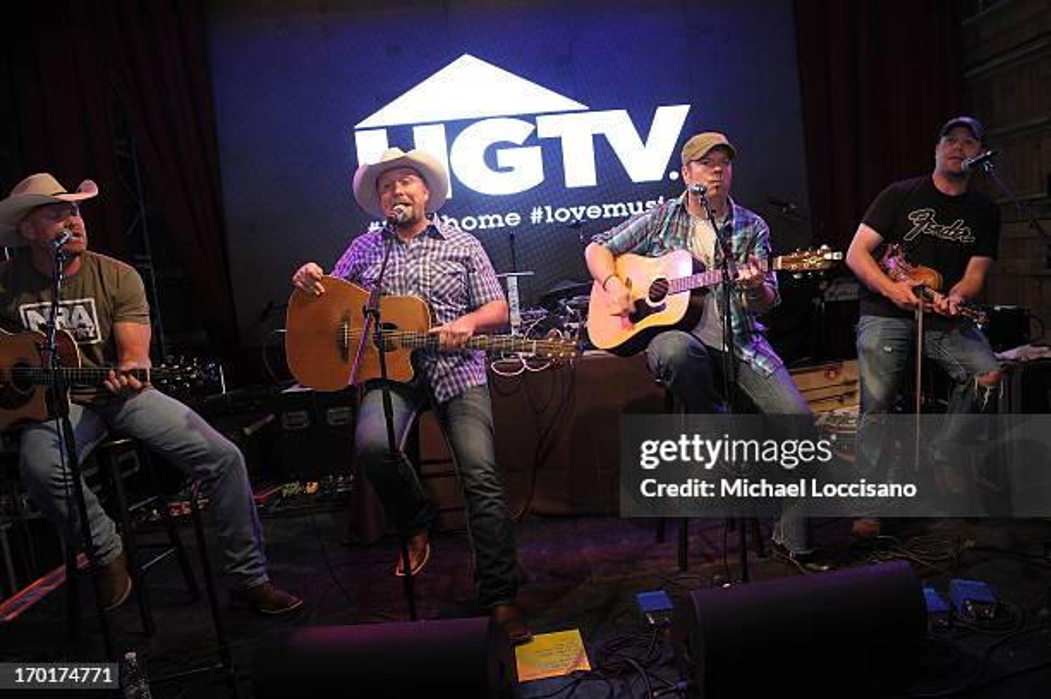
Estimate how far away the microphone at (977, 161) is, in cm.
380.7
